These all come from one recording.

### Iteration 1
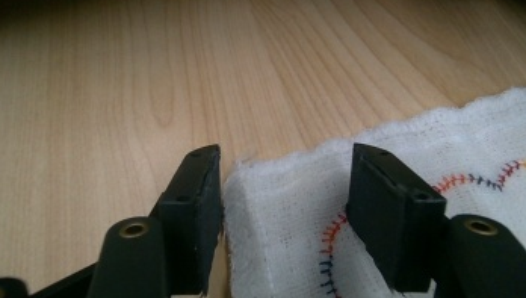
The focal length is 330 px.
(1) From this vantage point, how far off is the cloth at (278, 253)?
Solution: 0.104 m
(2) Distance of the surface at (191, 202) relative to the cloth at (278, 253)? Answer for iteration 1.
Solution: 0.048 m

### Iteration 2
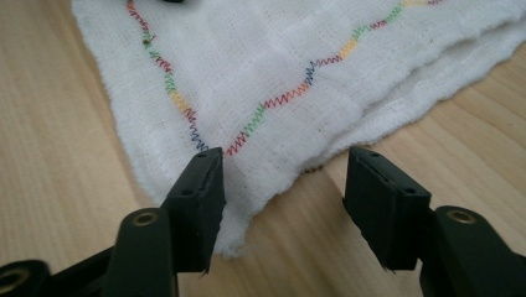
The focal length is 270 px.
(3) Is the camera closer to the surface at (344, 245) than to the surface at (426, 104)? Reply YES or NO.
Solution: YES
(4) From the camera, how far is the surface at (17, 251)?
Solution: 0.103 m
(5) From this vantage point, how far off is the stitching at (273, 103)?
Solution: 0.121 m
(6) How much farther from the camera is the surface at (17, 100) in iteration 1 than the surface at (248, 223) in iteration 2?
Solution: 0.025 m
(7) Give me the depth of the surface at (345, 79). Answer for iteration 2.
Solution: 0.127 m
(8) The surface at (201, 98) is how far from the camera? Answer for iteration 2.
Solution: 0.125 m
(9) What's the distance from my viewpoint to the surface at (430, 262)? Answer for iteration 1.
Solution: 0.069 m
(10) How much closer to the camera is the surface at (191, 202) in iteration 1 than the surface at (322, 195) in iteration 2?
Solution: 0.046 m
